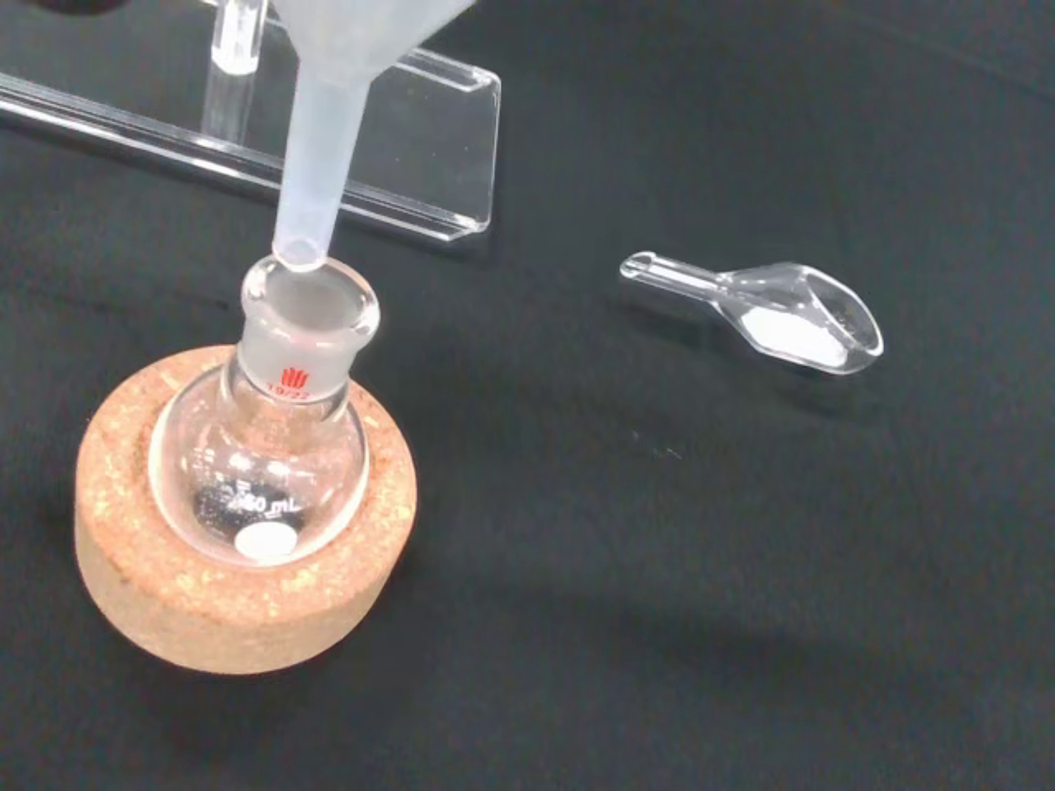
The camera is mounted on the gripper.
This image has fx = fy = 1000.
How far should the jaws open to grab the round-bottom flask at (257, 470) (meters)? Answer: 0.041 m
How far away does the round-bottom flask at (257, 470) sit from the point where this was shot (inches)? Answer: 8.6 in
